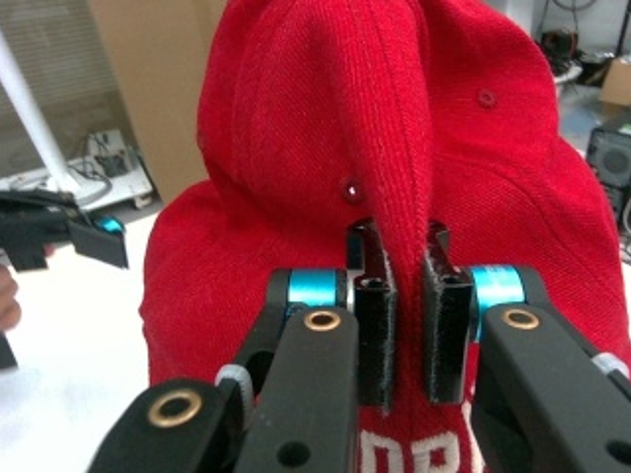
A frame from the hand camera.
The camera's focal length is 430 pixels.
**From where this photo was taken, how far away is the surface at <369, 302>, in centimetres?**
8.4

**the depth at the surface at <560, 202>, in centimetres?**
13.8

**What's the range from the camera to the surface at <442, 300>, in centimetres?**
7.9

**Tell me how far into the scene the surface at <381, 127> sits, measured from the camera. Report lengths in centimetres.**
9.4

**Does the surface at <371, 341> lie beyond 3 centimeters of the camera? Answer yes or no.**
Yes.

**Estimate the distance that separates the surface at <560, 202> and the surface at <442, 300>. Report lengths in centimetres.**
8.6

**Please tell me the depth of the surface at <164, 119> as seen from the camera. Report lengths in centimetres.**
176.9

